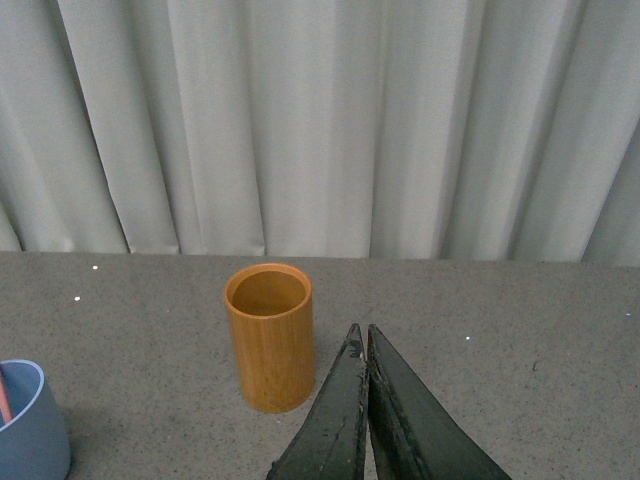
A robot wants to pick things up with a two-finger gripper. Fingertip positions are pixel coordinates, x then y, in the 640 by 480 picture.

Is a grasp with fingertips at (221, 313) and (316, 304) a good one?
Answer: Yes

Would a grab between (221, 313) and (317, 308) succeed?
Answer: Yes

